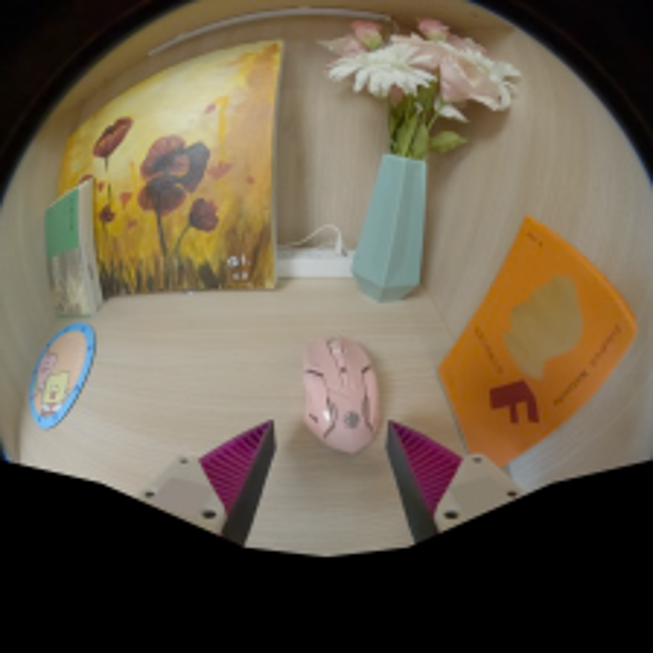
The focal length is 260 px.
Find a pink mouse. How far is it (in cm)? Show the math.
Location: (342, 383)
Edges: (307, 396), (377, 396)
Apparent size = 377 − 307 = 70 px
Physical size ≈ 5.9 cm
Distance = focal length × physical size / apparent size = 260 × 5.9 / 70 = 21.9 cm
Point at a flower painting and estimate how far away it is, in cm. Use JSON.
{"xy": [179, 161], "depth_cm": 24.1}
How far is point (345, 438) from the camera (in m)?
0.186
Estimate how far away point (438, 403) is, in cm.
23.8
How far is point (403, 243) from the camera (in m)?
0.282
